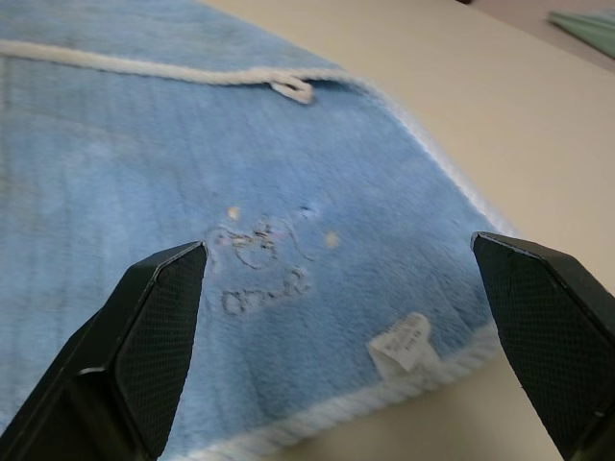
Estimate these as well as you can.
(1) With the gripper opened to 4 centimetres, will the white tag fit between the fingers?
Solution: Yes.
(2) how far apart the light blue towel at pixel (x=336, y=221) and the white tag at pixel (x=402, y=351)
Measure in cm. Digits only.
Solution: 6.4
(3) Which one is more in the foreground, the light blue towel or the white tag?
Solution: white tag
